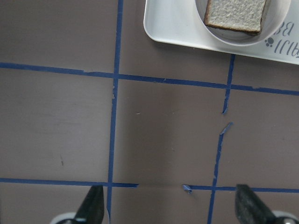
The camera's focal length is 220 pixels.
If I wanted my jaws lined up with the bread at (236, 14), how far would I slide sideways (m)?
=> right 0.148
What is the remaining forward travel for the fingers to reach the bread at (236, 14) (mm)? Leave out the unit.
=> 280
